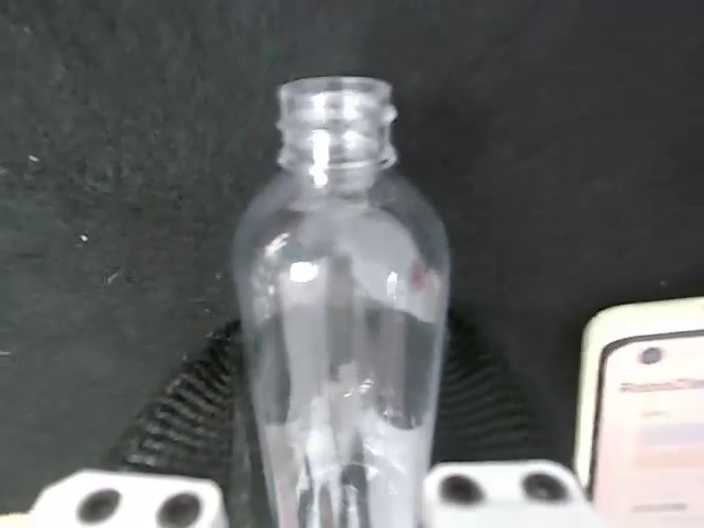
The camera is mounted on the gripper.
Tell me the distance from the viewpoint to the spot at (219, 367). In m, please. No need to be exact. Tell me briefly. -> 0.11 metres, roughly.
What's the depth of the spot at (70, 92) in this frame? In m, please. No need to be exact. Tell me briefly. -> Estimated at 0.11 metres.
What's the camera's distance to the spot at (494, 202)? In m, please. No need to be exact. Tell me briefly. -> Maybe 0.11 metres.
